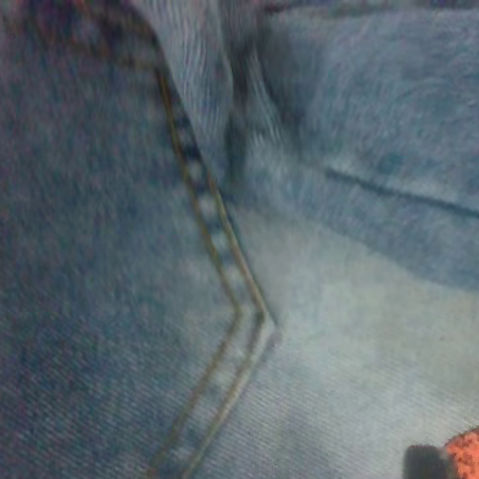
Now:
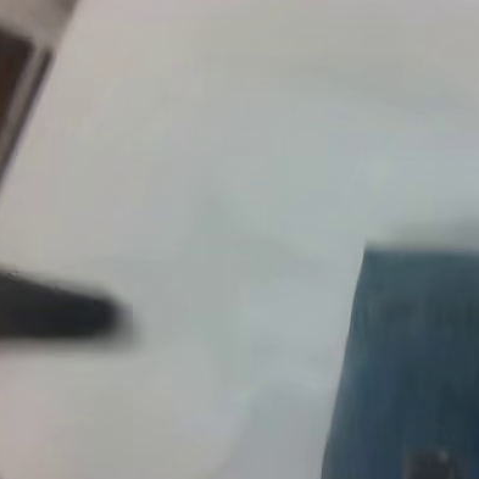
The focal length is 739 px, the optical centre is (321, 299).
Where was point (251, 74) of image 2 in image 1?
out of view
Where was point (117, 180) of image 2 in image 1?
out of view
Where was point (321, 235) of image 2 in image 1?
out of view
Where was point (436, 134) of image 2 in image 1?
out of view
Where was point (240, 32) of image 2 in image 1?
out of view
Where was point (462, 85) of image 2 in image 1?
out of view
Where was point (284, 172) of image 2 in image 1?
out of view
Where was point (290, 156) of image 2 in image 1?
out of view
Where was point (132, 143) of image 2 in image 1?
out of view
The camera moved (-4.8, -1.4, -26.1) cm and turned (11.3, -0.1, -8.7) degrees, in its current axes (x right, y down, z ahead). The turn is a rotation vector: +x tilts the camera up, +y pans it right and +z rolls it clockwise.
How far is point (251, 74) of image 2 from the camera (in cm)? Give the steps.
Same point in image 1: out of view, so can't triangulate
Depth: about 57.8 cm
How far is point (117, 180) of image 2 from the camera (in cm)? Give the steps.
Same point in image 1: out of view, so can't triangulate
Depth: about 67.2 cm
